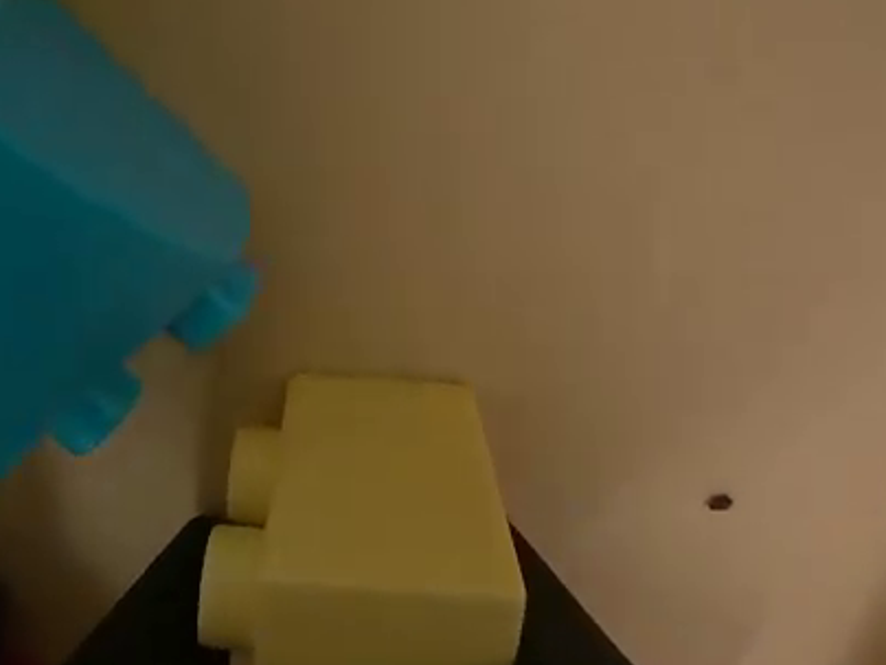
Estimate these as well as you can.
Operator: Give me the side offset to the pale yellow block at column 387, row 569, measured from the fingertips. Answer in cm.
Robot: right by 0.3
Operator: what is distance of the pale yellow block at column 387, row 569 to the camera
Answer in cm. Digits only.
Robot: 6.3
